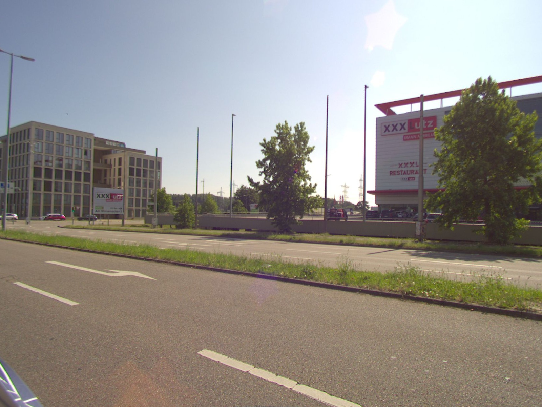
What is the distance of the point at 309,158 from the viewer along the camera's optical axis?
3163 cm

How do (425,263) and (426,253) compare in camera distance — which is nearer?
(425,263)

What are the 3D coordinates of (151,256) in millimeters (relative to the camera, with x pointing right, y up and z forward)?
(-3747, -1619, 10591)

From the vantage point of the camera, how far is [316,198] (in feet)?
97.3

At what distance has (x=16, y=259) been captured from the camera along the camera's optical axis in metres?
11.0

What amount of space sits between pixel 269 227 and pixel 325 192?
1221 cm

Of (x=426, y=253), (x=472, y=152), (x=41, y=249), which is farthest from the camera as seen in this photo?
(x=472, y=152)

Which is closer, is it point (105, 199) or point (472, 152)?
point (472, 152)

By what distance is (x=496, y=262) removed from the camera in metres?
13.0

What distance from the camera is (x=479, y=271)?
988 cm

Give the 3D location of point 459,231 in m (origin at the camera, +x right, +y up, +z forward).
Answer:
(15.16, -2.16, 27.20)

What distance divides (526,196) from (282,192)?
17.7m

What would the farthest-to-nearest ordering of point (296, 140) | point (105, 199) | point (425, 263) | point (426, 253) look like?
point (105, 199), point (296, 140), point (426, 253), point (425, 263)

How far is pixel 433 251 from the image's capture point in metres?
17.7

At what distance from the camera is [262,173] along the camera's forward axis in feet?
103

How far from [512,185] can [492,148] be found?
7.97ft

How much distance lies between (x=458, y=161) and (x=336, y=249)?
36.3 ft

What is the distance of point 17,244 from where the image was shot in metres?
16.9

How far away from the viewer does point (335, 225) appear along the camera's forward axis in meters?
33.5

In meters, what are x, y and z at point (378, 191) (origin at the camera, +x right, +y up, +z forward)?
(24.96, 2.73, 78.69)

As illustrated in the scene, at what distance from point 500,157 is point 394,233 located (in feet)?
39.0

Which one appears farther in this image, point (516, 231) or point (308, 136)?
point (308, 136)

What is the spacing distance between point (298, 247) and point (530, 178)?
52.5 feet
